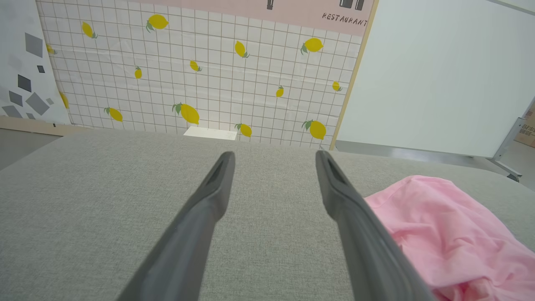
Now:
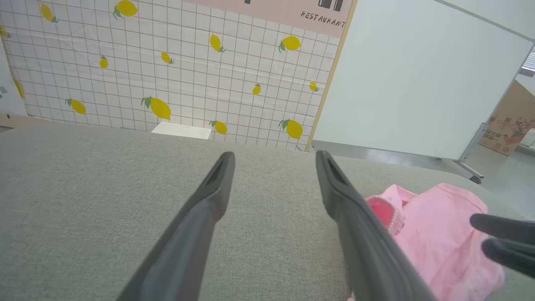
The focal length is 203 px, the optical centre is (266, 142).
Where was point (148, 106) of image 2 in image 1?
[178, 112]
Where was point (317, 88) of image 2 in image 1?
[340, 88]
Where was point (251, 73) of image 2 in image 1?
[274, 77]
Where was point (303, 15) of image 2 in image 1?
[324, 16]
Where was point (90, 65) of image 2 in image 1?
[126, 75]
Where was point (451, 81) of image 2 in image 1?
[482, 75]
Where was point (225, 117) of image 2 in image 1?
[249, 120]
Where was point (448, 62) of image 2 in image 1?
[478, 54]
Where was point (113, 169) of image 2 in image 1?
[162, 169]
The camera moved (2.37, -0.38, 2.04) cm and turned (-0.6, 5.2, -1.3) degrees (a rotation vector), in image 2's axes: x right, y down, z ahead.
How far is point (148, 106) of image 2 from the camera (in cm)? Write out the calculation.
In image 1: (178, 112)
Lens distortion: small
Without the rotation = (178, 112) rotated by (0.6, -5.2, 1.3) degrees = (156, 106)
Shift in x = 156 - 148 = 8 px, too small to triangulate
Depth by eye: about 83.5 cm
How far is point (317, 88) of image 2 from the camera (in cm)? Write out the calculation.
In image 1: (340, 88)
Lens distortion: small
Without the rotation = (340, 88) rotated by (0.6, -5.2, 1.3) degrees = (321, 89)
Shift in x = 321 - 317 = 4 px, too small to triangulate
Depth by eye: about 84.7 cm
